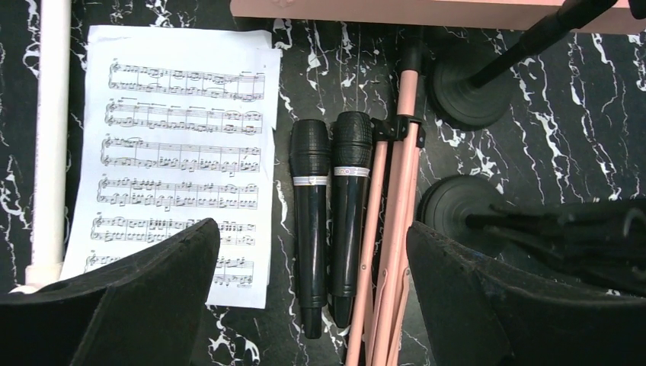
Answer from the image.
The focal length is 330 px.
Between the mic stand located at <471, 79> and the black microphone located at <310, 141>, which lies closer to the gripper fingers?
The black microphone.
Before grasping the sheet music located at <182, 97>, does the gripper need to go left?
Yes.
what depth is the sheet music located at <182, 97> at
About 37.7 cm.
